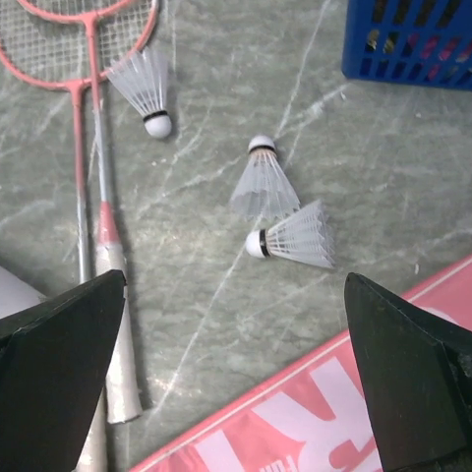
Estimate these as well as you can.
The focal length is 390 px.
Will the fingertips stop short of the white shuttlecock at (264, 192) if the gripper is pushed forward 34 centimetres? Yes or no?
No.

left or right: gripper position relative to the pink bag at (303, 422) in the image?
Left.

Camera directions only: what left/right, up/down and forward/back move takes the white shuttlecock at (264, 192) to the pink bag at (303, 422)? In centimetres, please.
Right 3.2 centimetres, down 19.5 centimetres, back 2.2 centimetres.

